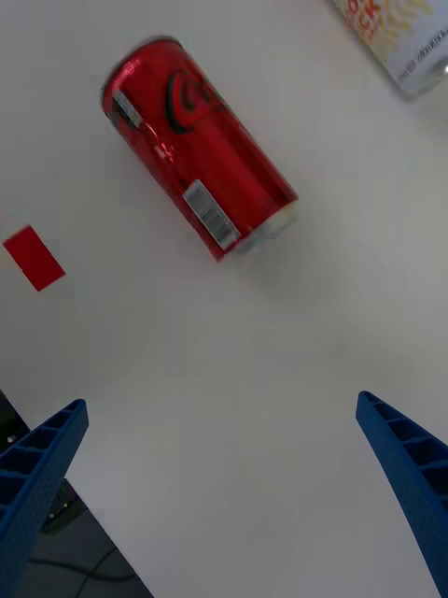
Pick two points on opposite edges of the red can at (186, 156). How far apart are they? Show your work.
True size ~ 4.8 cm
Opposite edges: (156, 180), (237, 117)
Apparent size = sqrt((237 - 156)**2 + (180 - 117)**2) = 103 px
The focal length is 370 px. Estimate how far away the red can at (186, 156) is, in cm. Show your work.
Depth = focal length * true size / apparent size = 370 * 4.8 / 103 = 17.2 cm
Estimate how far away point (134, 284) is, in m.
0.21
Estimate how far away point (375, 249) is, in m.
0.22
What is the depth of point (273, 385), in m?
0.21
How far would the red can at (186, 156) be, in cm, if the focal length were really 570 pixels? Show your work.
Depth = focal length * true size / apparent size = 570 * 4.8 / 103 = 26.6 cm
